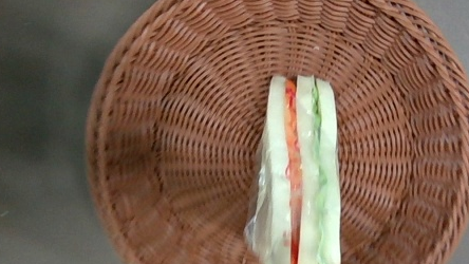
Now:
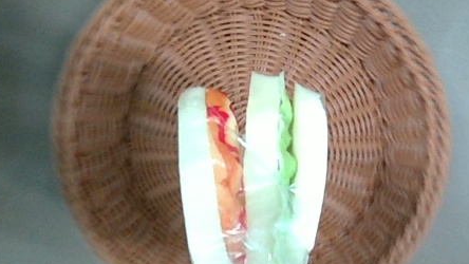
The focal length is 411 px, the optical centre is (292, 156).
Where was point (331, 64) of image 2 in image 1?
[363, 78]
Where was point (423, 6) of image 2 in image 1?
[454, 22]
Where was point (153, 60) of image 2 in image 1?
[185, 70]
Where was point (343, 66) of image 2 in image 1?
[375, 80]
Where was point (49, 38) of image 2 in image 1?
[80, 45]
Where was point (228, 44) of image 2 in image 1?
[262, 56]
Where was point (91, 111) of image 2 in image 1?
[124, 120]
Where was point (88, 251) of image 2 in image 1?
[111, 259]
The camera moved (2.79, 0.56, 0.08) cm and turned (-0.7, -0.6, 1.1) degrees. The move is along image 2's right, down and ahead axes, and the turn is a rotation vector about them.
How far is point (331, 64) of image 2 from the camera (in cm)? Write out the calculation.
In image 1: (363, 78)
Lens distortion: small
With the camera's turn undone = (363, 78) rotated by (0.7, 0.6, -1.1) degrees = (366, 71)
Disparity in x = 366 - 331 = 35 px
Pixels from centre = 366 - 292 = 74 px
Depth = (focal length * move right - pixels from centre * move ahead) / disparity = (411 * 2.79 - 74 * 0.08) / 35 = (1146.69 - 5.92) / 35 = 1140.77 / 35 = 32.6 cm
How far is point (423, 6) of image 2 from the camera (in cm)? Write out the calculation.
In image 1: (454, 22)
Lens distortion: small
With the camera's turn undone = (454, 22) rotated by (0.7, 0.6, -1.1) degrees = (457, 13)
Disparity in x = 457 - 423 = 34 px
Pixels from centre = 457 - 292 = 165 px
Depth = (focal length * move right - pixels from centre * move ahead) / disparity = (411 * 2.79 - 165 * 0.08) / 34 = (1146.69 - 13.2) / 34 = 1133.49 / 34 = 33.3 cm
